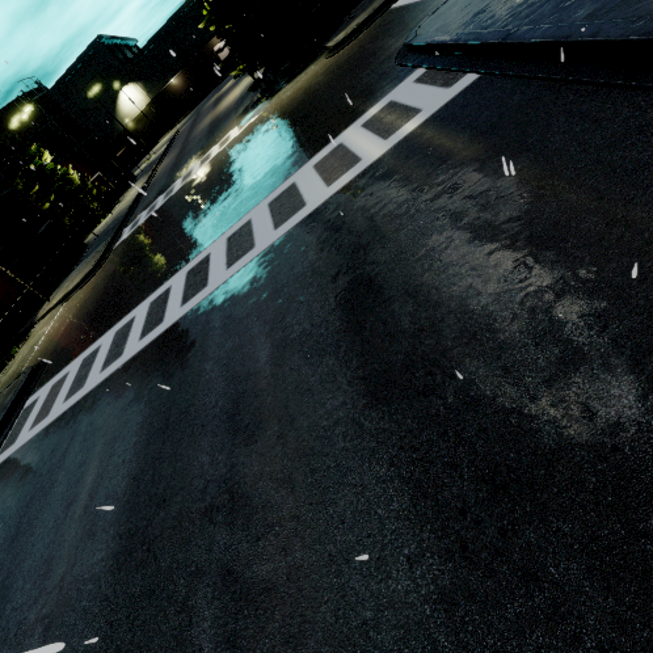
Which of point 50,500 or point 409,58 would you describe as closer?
point 50,500

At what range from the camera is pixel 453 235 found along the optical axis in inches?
201

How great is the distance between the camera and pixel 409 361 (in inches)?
166

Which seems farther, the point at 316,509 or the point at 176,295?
the point at 176,295

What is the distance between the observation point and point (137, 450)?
634 centimetres

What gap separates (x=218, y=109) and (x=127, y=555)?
134ft

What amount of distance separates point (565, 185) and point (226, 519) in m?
4.92

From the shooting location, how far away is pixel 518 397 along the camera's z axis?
3.34 meters

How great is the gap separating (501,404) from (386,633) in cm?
181

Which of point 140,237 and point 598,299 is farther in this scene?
point 140,237

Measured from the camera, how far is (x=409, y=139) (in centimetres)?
763

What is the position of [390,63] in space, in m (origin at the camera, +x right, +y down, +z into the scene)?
(1.70, -7.22, 11.67)

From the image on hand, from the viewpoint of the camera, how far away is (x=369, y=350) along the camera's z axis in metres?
4.67

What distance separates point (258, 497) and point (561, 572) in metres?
2.67

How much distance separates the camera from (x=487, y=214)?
4.99 m

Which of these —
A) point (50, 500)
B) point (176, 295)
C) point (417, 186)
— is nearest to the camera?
point (417, 186)

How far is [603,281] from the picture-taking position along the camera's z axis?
11.7 feet

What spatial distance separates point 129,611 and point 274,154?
40.6 feet

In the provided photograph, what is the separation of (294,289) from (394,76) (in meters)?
7.29

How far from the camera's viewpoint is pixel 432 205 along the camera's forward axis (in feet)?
19.1

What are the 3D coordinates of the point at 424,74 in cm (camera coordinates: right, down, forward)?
(211, -555, 941)

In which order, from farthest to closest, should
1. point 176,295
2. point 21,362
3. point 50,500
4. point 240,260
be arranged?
point 21,362, point 176,295, point 240,260, point 50,500

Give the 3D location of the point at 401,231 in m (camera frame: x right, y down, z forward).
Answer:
(1.01, -1.30, 5.84)
